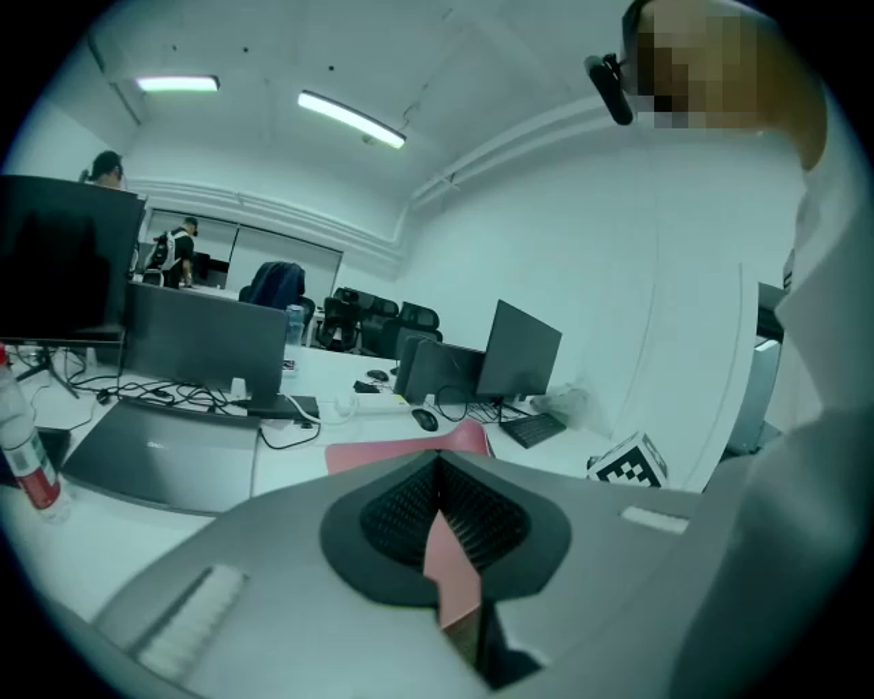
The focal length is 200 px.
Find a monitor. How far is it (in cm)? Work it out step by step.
Pixel: (523, 346)
Edge pixels: (510, 396), (530, 315)
Size in pixels = √((530 - 510)² + (396 - 315)²) = 83 px
True size ≈ 35.8 cm
Distance from the camera = focal length × true size / size in pixels = 200 × 35.8 / 83 = 86.3 cm
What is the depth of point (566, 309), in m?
1.247
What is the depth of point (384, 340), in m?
1.421
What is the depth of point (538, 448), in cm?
65.6
